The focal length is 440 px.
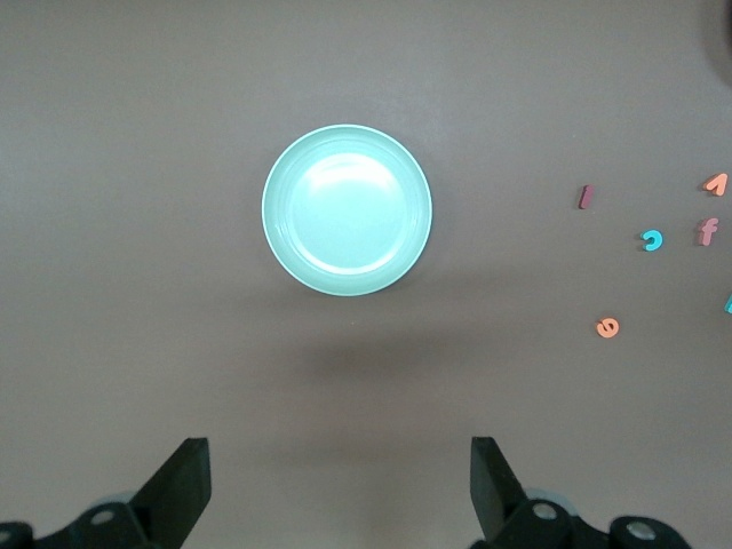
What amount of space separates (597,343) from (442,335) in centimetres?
19.9

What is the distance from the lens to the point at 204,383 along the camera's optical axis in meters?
0.58

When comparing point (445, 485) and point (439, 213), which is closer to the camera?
point (439, 213)

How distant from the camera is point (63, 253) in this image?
55.3 centimetres

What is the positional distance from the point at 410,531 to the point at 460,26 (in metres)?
0.65

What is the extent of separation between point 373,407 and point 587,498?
32.2cm

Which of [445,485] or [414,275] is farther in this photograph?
[445,485]

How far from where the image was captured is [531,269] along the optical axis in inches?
21.55

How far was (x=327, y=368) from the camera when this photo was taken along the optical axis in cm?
57.6

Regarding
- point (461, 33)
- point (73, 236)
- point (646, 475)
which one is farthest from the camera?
point (646, 475)

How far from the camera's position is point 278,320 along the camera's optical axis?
1.853 ft

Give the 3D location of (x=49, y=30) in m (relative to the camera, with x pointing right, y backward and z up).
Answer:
(-0.367, -0.506, 0.286)

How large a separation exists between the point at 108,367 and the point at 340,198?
38.0 centimetres

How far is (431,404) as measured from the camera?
0.58 m

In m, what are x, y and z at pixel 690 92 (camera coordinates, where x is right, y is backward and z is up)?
(0.369, -0.506, 0.216)

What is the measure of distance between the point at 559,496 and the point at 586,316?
25.4 cm

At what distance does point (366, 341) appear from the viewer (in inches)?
22.35

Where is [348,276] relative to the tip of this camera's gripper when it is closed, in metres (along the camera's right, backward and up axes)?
(-0.016, -0.376, 0.066)

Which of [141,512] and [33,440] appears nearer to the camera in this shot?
[141,512]

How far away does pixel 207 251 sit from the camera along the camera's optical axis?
55.0 centimetres

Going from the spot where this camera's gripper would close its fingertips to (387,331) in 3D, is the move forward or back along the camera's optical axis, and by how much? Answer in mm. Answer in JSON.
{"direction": "forward", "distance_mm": 400}

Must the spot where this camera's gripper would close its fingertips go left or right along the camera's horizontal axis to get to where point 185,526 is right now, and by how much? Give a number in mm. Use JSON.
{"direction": "left", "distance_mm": 44}

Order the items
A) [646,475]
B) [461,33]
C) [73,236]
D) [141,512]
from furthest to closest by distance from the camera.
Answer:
[646,475] → [73,236] → [461,33] → [141,512]

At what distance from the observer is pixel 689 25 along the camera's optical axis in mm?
493

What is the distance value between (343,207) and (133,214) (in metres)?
0.26

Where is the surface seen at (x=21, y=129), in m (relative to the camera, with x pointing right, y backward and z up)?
(-0.417, -0.526, 0.179)

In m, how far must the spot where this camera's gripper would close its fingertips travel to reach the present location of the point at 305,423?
0.45
